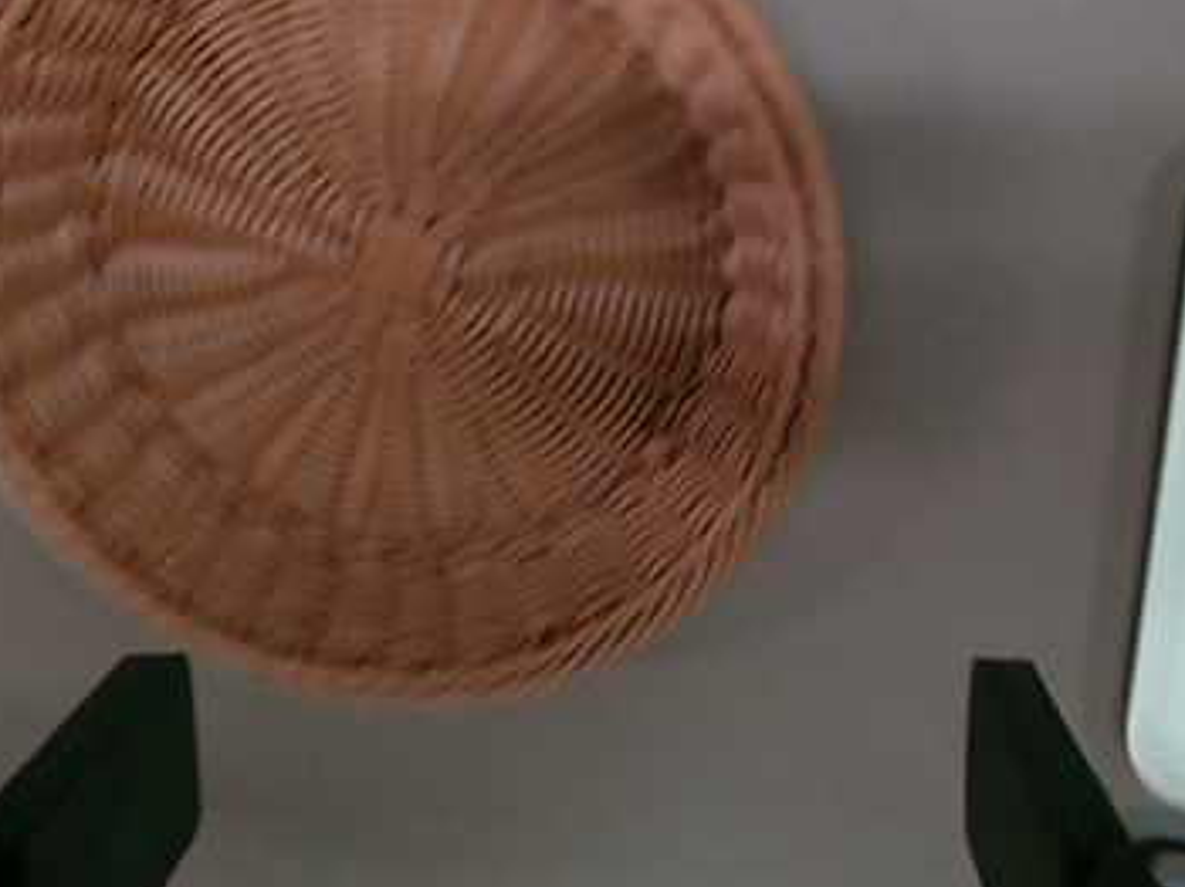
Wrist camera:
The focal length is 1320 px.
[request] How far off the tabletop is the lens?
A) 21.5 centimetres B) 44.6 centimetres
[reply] B)
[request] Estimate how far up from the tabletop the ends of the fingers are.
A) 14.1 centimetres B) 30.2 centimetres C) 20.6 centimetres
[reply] B)
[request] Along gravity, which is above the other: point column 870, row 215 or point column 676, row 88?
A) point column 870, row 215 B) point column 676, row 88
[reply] B)
